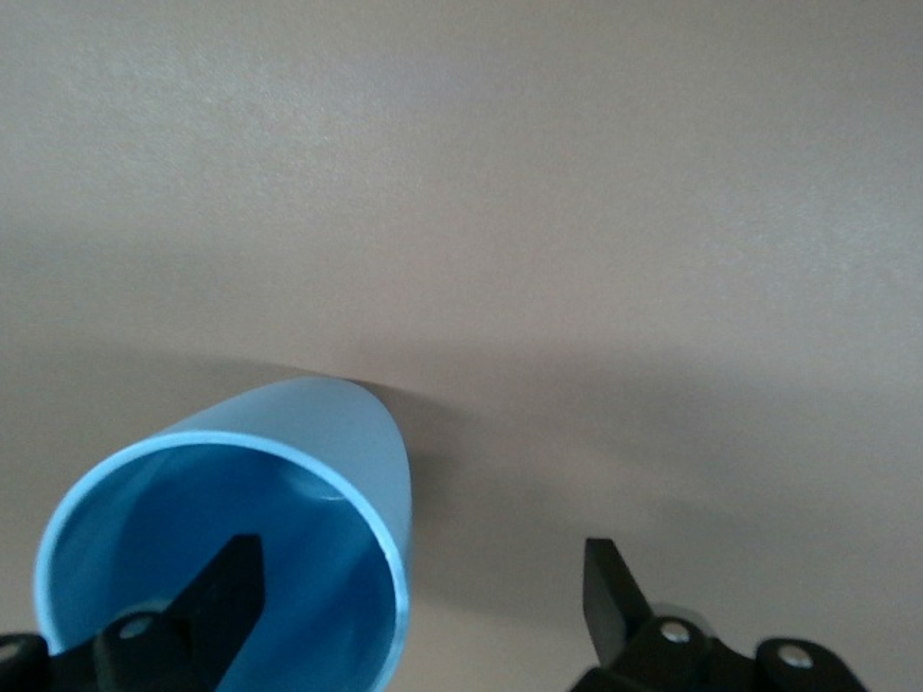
Input: How far must you still advance to be level with the light-blue cup? Round it.
Output: 0.06 meters
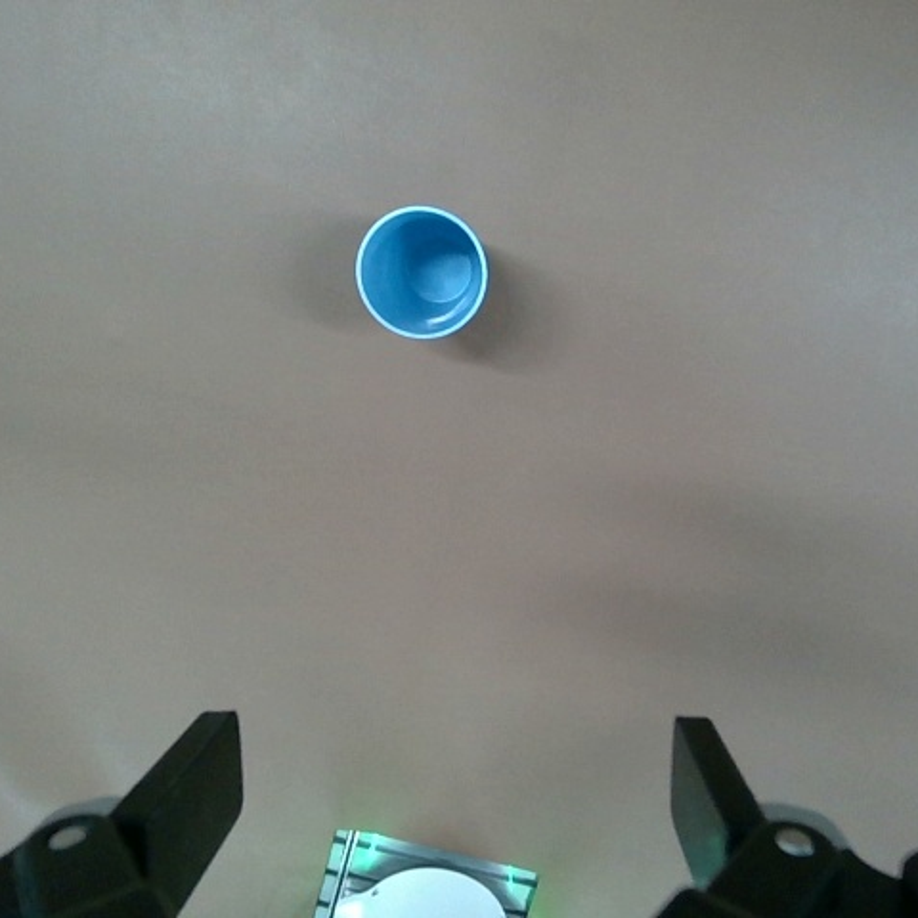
Input: How far must you still advance to be level with the light-blue cup? Round it.
Output: 0.40 meters
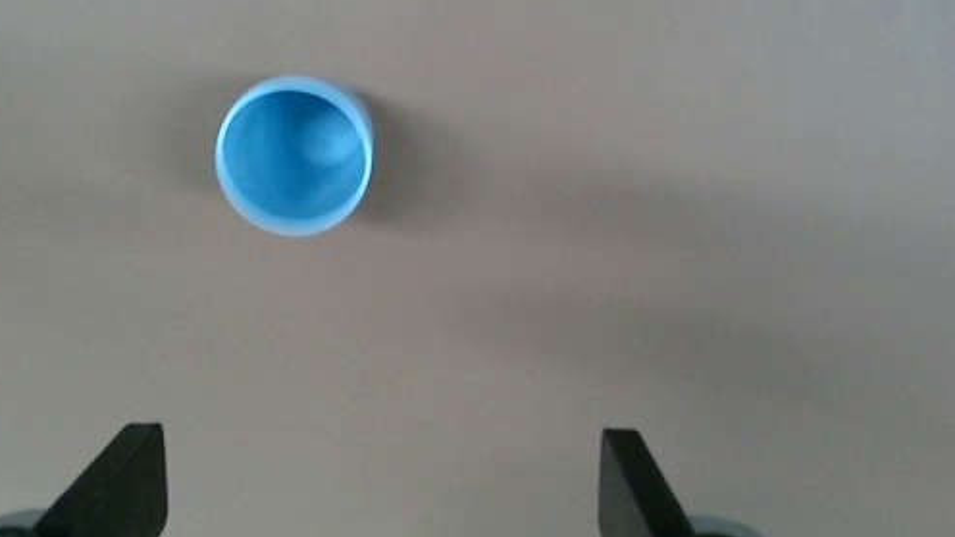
Input: How far must you still advance to be level with the light-blue cup? Round it.
Output: 0.32 meters
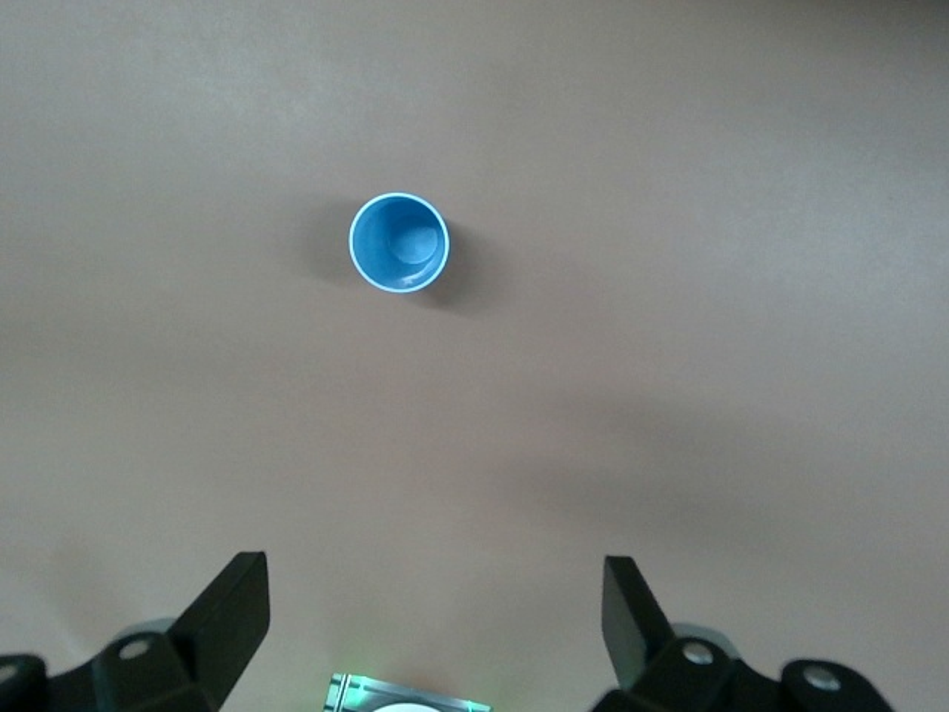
Input: How far must you still advance to be level with the light-blue cup? Round it.
Output: 0.41 meters
